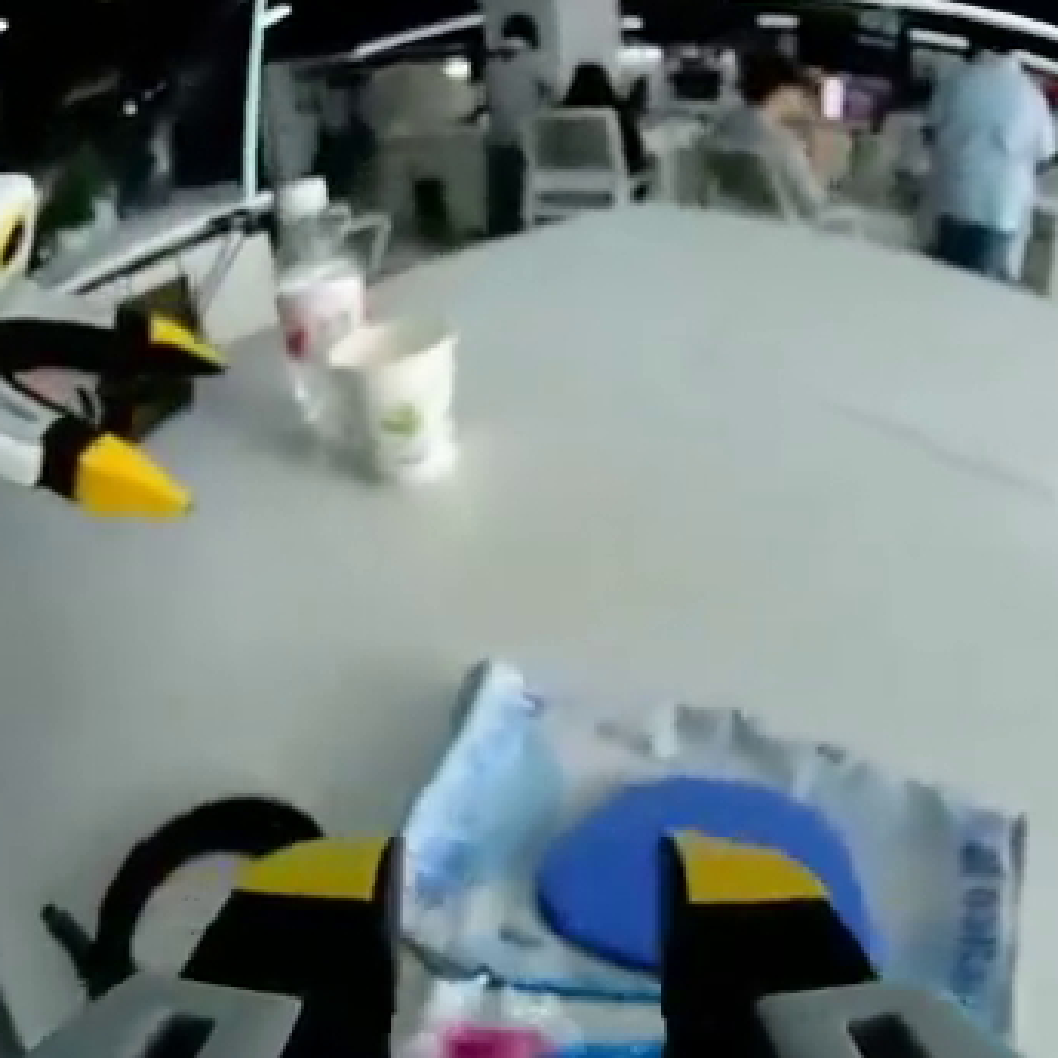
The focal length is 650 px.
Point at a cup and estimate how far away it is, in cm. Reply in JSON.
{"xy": [389, 370], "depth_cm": 33.4}
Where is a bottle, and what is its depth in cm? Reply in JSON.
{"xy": [321, 281], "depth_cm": 36.1}
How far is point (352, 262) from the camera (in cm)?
38.0
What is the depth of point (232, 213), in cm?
55.3
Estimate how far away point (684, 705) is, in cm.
23.3
